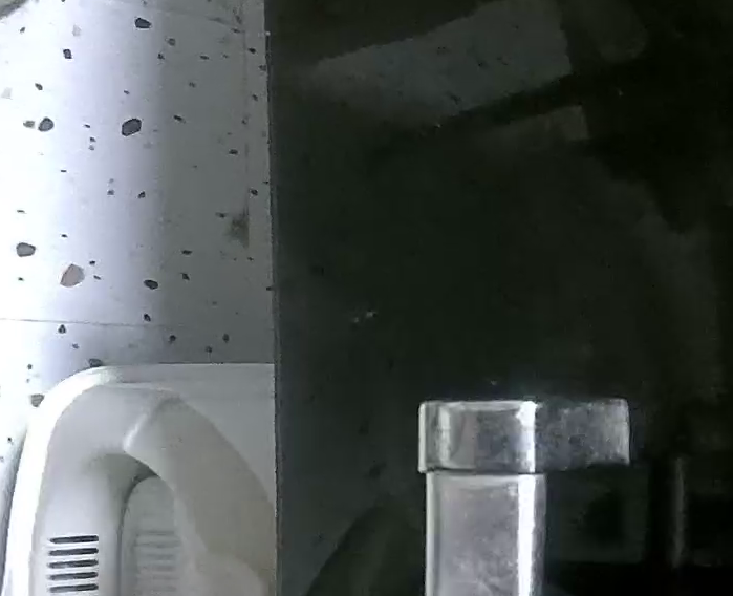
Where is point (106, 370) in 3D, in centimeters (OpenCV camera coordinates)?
(-11.7, 3.2, 33.9)

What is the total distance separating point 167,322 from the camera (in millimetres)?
399

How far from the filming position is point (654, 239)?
0.143 metres

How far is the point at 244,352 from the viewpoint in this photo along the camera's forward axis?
0.426 metres

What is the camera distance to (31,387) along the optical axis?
349 millimetres

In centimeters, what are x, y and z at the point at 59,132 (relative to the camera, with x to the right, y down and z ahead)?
(-15.6, -8.9, 37.9)

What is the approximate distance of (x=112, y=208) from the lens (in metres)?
0.392

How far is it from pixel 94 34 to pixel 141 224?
4.49 inches

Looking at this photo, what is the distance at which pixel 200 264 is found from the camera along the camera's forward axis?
418 millimetres

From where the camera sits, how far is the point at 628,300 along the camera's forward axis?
14.3cm

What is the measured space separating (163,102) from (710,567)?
38.1 centimetres

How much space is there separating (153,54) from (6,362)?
197 millimetres

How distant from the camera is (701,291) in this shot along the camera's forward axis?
0.135m

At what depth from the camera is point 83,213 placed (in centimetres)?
38.1

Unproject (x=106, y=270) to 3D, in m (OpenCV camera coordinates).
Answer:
(-0.132, -0.016, 0.384)
